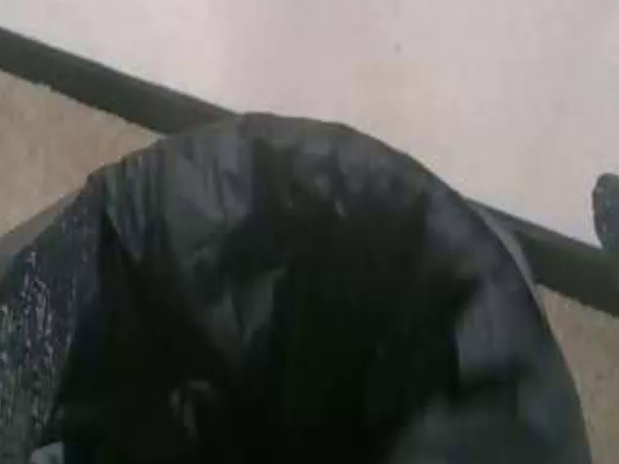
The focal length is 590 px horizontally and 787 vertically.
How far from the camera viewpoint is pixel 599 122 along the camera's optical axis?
1.536 feet

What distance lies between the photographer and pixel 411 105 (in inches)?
20.97

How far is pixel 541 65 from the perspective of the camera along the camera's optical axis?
45.8 centimetres

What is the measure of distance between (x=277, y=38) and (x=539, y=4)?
0.753 feet

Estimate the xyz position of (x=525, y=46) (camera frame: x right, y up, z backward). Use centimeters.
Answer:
(16.7, 10.8, -45.3)

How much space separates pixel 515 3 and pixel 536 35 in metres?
0.03

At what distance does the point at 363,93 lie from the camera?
1.787ft

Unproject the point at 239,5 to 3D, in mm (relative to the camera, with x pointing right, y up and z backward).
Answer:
(-64, 158, -536)

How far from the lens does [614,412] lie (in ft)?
1.81

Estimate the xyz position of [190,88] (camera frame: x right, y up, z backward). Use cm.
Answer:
(-12.9, 11.7, -63.1)

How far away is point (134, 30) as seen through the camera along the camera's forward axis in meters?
0.61

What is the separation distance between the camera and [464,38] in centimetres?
46.8

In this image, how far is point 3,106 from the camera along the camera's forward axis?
0.72 m

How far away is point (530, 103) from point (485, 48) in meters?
0.05

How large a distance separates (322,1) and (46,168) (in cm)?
37.1

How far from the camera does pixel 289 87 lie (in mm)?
576
